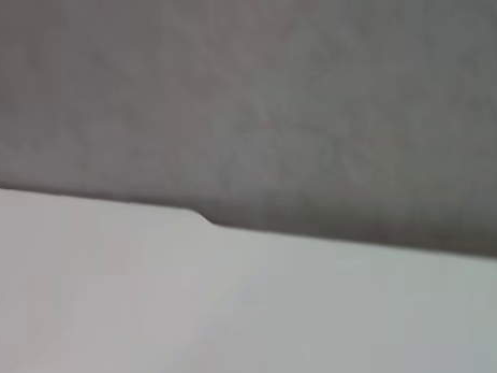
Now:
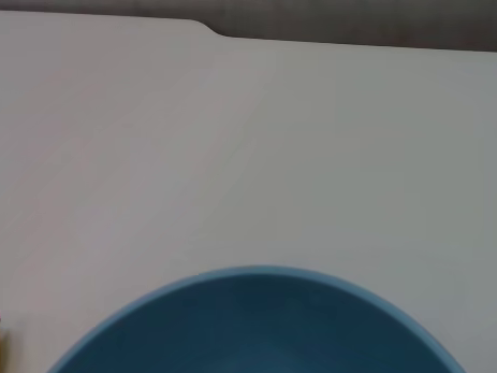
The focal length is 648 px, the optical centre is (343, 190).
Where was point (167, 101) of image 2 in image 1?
[163, 286]
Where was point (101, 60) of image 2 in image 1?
[98, 243]
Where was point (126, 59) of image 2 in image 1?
[122, 243]
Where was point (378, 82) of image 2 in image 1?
[362, 278]
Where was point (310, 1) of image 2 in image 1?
[300, 201]
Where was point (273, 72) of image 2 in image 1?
[264, 263]
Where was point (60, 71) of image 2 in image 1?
[57, 251]
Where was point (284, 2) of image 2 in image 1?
[276, 200]
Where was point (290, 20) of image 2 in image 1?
[279, 216]
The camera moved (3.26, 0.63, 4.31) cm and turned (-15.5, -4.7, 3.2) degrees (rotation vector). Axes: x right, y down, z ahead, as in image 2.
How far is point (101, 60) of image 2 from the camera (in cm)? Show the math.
Match in image 1: (98, 243)
Lens distortion: small
Without the rotation = (98, 243) rotated by (15.5, 4.7, -3.2) degrees = (153, 79)
Shift in x = 153 - 101 = 52 px
Pixels from centre = 153 - 343 = -190 px
Depth = (focal length * move right - pixels from centre * move ahead) / shift = (648 * 3.26 - (-190) * 4.31) / 52 = (2112.48 - (-818.9)) / 52 = 2931.38 / 52 = 56.4 cm
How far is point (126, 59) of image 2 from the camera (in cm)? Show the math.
Match in image 1: (122, 243)
Lens distortion: small
Without the rotation = (122, 243) rotated by (15.5, 4.7, -3.2) degrees = (176, 78)
Shift in x = 176 - 126 = 50 px
Pixels from centre = 176 - 343 = -167 px
Depth = (focal length * move right - pixels from centre * move ahead) / shift = (648 * 3.26 - (-167) * 4.31) / 50 = (2112.48 - (-719.77)) / 50 = 2832.25 / 50 = 56.6 cm
